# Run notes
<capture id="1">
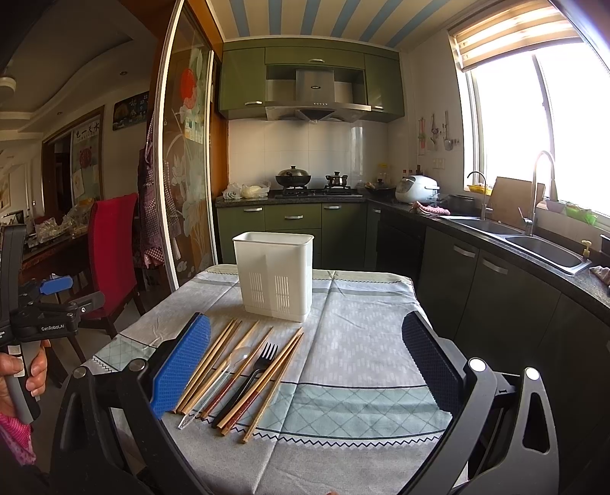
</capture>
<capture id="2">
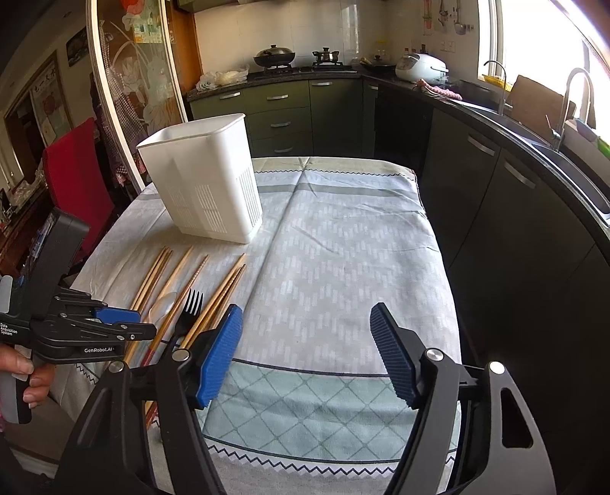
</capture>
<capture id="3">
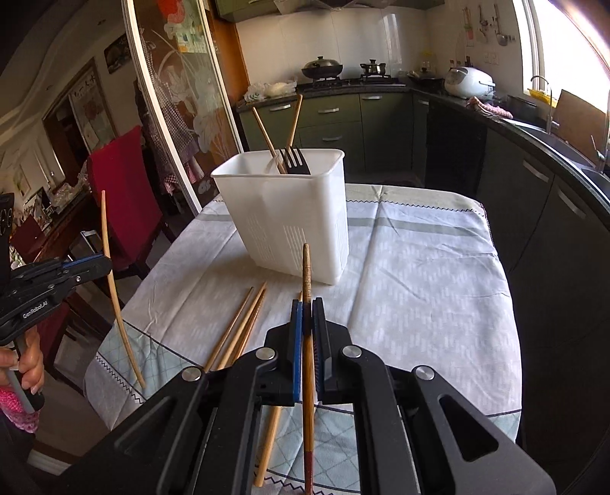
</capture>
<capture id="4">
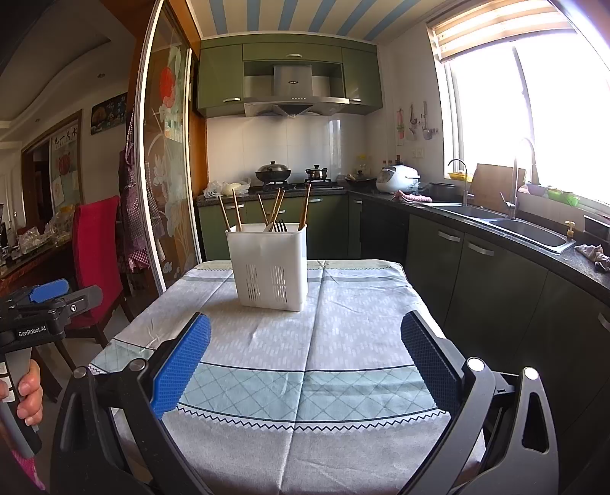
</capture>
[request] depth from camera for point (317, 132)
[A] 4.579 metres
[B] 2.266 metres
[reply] B
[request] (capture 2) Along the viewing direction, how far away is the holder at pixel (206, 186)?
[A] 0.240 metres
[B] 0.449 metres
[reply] A
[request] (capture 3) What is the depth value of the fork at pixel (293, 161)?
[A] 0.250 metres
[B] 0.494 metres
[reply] A
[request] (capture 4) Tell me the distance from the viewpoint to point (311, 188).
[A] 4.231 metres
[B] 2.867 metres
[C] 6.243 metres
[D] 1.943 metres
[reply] D
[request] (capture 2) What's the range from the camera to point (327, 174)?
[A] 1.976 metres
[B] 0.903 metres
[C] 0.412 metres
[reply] C
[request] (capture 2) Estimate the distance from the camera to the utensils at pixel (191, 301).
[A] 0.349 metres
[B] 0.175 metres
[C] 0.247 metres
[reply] C
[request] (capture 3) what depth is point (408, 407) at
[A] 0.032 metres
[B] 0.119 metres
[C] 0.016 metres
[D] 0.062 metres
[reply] D
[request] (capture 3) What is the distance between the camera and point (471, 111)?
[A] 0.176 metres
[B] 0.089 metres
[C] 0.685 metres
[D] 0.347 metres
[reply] C
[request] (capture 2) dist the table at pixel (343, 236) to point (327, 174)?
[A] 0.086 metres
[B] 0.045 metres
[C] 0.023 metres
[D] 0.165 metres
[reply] D
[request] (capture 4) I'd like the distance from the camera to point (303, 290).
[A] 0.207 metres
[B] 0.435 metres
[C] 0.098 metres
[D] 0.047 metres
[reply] B
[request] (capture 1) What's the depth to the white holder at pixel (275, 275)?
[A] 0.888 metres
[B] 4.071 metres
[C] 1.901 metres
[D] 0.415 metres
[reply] D
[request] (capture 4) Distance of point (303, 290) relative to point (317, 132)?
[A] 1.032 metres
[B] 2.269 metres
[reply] B
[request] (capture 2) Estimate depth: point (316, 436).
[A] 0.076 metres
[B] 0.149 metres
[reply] B
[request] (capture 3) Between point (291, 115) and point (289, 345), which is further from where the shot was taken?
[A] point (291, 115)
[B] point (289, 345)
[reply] A
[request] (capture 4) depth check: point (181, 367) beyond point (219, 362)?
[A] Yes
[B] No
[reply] B
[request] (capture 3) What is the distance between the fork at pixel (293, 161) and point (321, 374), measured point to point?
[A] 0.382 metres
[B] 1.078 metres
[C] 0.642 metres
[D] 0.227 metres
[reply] D
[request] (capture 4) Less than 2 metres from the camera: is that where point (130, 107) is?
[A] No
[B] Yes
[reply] B
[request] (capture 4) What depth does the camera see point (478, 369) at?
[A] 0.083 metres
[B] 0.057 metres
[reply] B
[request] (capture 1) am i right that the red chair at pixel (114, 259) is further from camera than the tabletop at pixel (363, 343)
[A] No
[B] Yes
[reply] B
